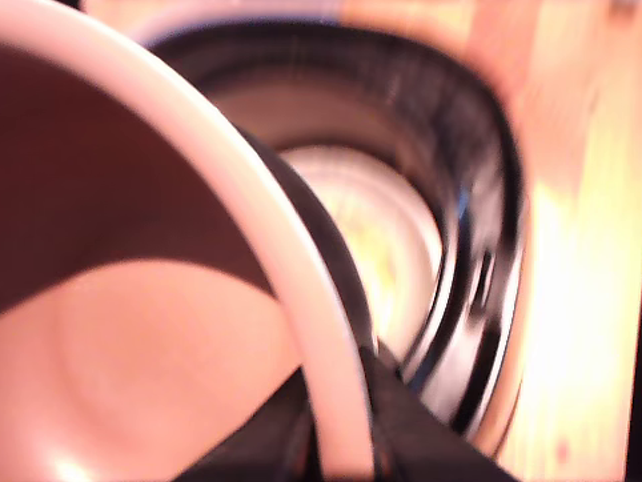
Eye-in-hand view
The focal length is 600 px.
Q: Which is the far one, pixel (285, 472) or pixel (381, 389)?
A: pixel (381, 389)
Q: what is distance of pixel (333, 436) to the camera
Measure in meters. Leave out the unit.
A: 0.093
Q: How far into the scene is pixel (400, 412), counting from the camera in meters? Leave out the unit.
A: 0.100
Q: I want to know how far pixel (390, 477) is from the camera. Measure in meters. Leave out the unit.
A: 0.087
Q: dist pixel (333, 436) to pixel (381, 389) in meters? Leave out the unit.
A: 0.018
